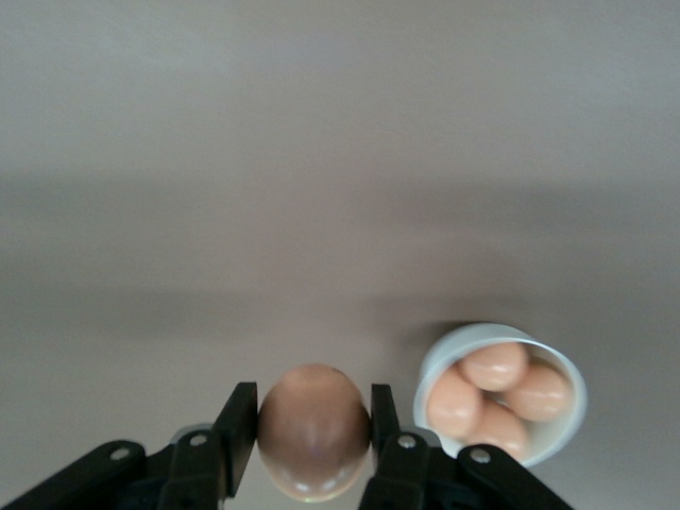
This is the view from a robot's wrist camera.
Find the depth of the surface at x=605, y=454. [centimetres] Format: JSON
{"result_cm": 36.1}

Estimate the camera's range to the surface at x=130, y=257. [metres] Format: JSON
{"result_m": 0.313}

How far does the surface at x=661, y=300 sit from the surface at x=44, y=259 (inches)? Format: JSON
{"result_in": 18.8}

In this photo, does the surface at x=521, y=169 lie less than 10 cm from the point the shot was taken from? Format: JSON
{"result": false}

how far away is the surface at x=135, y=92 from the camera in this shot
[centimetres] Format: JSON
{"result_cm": 27.5}

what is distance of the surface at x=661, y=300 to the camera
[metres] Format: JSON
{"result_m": 0.315}

